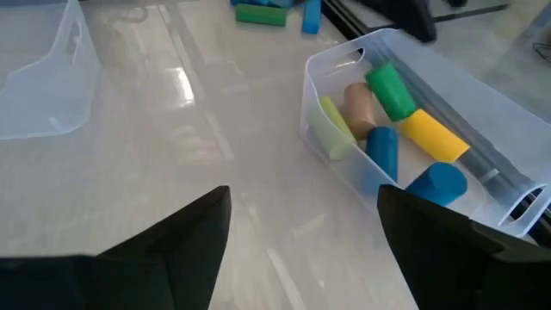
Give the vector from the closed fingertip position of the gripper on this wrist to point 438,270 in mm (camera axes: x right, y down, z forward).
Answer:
(32, 11, -37)

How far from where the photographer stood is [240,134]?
0.293 m

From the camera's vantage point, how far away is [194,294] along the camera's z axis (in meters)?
0.073

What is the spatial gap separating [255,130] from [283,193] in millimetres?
78

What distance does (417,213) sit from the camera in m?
0.080

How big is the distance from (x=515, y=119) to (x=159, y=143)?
1.087 feet

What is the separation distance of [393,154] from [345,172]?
47 mm

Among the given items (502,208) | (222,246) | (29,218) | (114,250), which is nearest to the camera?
(114,250)

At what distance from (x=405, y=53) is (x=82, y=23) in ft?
1.112

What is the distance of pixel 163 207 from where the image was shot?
23.9 centimetres

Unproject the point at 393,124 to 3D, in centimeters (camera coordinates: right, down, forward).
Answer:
(13.7, -3.6, 32.4)

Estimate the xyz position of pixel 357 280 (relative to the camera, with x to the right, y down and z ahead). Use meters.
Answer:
(0.066, 0.099, 0.222)

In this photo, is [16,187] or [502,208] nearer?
[16,187]

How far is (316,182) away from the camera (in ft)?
0.886

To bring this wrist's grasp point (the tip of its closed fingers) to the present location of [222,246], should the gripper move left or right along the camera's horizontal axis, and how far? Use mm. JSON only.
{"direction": "left", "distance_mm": 28}

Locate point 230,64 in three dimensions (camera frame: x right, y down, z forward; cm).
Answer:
(-5.7, -11.6, 35.7)

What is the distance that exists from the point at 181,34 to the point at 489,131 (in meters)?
0.383

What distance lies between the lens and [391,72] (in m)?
0.302

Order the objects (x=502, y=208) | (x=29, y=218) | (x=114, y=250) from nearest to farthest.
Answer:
(x=114, y=250)
(x=29, y=218)
(x=502, y=208)

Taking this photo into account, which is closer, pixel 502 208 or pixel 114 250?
pixel 114 250

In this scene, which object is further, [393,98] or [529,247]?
[393,98]

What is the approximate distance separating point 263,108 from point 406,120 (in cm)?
15.6

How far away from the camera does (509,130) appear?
0.848 feet

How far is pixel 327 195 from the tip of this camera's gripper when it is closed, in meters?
0.161

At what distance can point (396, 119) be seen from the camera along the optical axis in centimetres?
30.2

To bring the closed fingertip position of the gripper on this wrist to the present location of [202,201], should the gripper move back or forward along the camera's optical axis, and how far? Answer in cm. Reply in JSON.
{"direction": "back", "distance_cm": 2.0}

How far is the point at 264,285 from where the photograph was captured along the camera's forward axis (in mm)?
212
